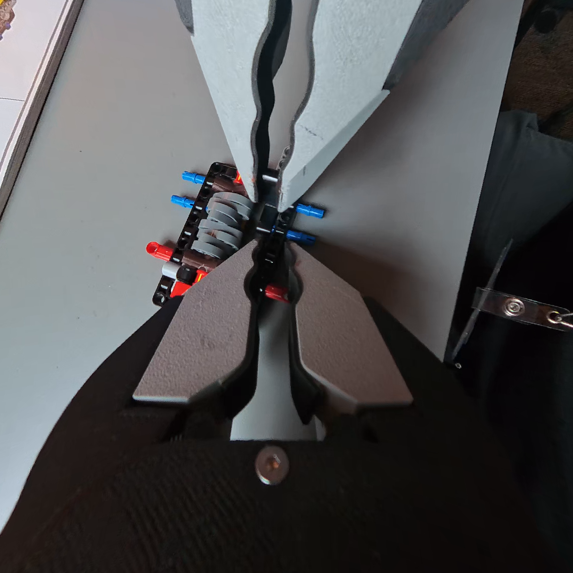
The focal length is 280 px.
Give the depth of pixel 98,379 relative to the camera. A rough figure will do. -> ~7 centimeters
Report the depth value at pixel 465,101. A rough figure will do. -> ~16 centimeters
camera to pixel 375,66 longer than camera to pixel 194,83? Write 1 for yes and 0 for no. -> 0
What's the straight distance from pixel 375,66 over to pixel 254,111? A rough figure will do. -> ~4 centimeters
